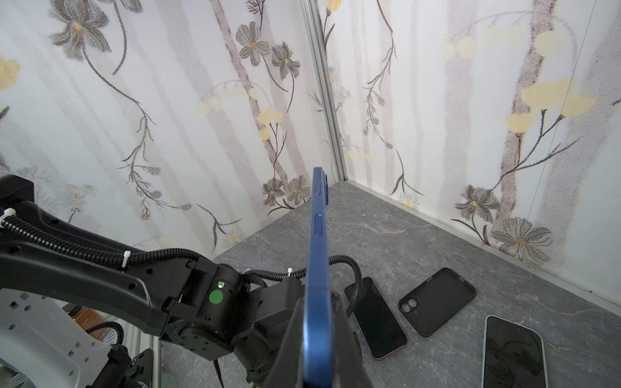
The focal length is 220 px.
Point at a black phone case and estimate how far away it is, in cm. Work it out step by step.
Location: (445, 293)
Edges: (409, 322), (461, 277)
Size in the image = √((461 - 409)² + (322 - 277)²) = 69 px
Actual size ≈ 14.8 cm
Distance from the camera = focal length · actual size / size in the image = 220 · 14.8 / 69 = 47.2 cm
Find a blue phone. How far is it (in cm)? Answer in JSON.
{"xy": [318, 305], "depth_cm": 7.2}
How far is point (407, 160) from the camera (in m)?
0.655
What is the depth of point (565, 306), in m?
0.388
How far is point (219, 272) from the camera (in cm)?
27.9
